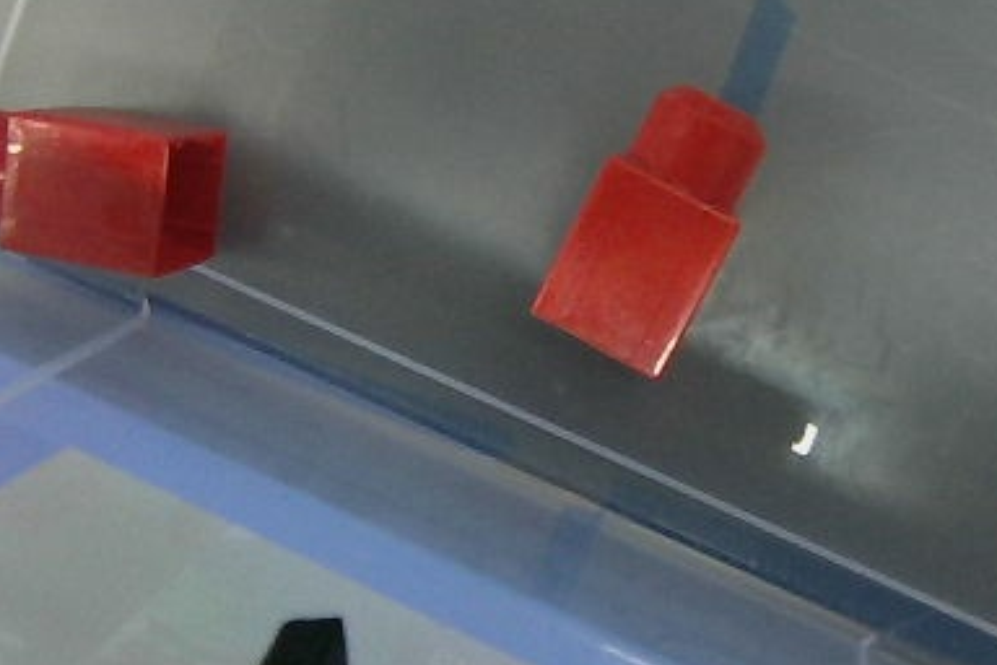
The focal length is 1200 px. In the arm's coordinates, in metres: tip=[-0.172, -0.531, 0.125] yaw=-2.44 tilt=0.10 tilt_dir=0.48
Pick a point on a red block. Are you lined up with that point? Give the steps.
Red block: at (97, 188)
Where the gripper would land: (731, 395)
Gap right in the image ≈ -0.136 m
Gap up in the image ≈ 0.052 m
Image right, in the arm's axes = (cos(yaw), sin(yaw)) = (cos(-2.44), sin(-2.44)) = (-0.764, -0.645)
Image up, in the arm's axes = (-sin(yaw), cos(yaw)) = (0.645, -0.764)
Move = gap right · image right + gap up · image up = -0.136 · (-0.764, -0.645) + 0.052 · (0.645, -0.764) = (0.137, 0.048) m
New position = tip + move = (-0.172, -0.531) + (0.137, 0.048) = (-0.035, -0.483) m
Length of the move = √(0.137² + 0.048²) = 0.145 m
Lined up (within 0.02 m)? 0.145 ≥ 0.02, so no
